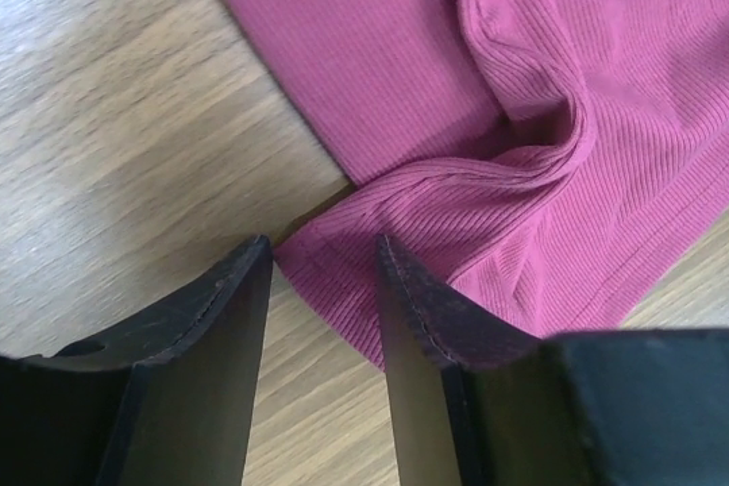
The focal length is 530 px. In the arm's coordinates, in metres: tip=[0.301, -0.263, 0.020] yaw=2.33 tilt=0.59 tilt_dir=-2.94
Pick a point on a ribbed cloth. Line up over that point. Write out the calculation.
Ribbed cloth: at (520, 42)
Spot straight below the gripper: (318, 237)
Gap right in the image: about 0.057 m
Gap up in the image: about 0.052 m
Image right, in the arm's axes = (cos(yaw), sin(yaw)) = (cos(2.33), sin(2.33)) = (-0.688, 0.725)
Image up, in the arm's axes = (-sin(yaw), cos(yaw)) = (-0.725, -0.688)
Move = gap right * image right + gap up * image up = 0.057 * (-0.688, 0.725) + 0.052 * (-0.725, -0.688) = (-0.077, 0.006) m
Goal = tip + move = (0.301, -0.263) + (-0.077, 0.006) = (0.224, -0.257) m
Length of the move = sqrt((-0.077)^2 + 0.006^2) = 0.077 m
Lined up already (within 0.02 m)? 0.077 >= 0.02, so no
